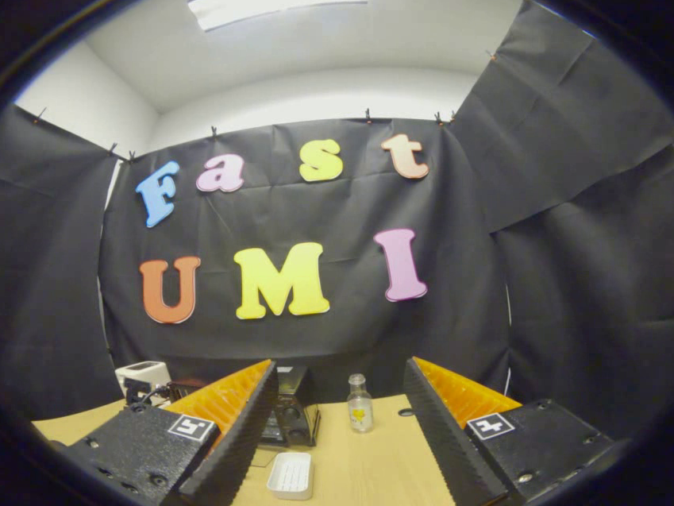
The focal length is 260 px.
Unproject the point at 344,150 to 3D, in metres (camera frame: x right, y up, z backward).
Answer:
(0.037, 0.545, -1.108)

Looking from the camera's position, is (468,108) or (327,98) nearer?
(468,108)

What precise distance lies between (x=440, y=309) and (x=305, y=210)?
68.8 cm

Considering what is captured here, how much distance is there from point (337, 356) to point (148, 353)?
2.617 feet

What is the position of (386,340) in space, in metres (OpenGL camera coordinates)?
(0.178, -0.356, -0.860)

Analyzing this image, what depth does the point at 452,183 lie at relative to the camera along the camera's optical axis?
1022 mm

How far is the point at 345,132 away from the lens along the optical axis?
3.760 feet

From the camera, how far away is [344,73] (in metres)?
1.824

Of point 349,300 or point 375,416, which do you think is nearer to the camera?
point 375,416

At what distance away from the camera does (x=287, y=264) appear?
949mm

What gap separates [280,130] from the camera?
1.125 meters

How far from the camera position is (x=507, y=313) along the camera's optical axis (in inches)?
32.91

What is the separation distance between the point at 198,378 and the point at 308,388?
1.846 feet

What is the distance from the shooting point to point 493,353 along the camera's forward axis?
2.623ft

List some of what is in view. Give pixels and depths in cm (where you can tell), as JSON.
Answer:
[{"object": "oven", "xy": [295, 409], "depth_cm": 43.1}, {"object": "white tray", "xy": [291, 475]}, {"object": "bottle", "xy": [360, 403], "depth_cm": 50.6}]

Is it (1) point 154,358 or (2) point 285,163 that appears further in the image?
(2) point 285,163

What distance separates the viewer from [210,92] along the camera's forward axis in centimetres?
181.8

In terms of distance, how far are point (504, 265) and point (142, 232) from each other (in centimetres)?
158.5
